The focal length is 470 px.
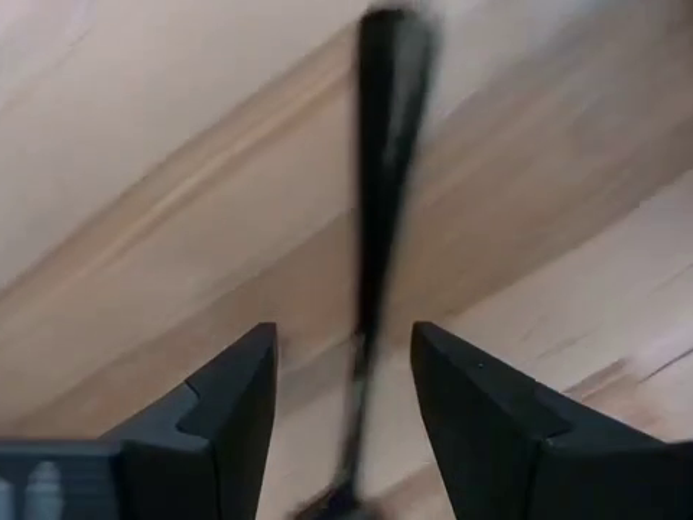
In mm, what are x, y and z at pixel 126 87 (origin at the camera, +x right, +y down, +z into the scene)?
(-47, -37, 96)

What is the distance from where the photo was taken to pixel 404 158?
10.5 centimetres

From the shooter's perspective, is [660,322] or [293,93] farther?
[660,322]

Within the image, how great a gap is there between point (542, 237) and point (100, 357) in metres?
0.111

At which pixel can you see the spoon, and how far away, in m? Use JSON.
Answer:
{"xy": [380, 188], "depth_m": 0.106}

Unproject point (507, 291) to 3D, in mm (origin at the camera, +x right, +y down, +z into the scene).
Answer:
(38, 7, 115)

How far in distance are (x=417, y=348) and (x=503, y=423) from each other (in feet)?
0.118

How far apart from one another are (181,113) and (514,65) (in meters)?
0.071

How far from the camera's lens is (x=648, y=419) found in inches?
5.07

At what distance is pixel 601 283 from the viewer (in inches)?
4.60

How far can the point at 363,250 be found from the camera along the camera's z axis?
0.110 meters

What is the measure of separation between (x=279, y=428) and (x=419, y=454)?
3.8cm

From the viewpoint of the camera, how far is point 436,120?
103mm

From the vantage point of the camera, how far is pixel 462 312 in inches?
4.57

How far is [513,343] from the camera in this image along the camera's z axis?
11.9 centimetres

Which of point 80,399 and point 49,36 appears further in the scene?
point 80,399

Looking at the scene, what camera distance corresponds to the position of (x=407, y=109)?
0.102m
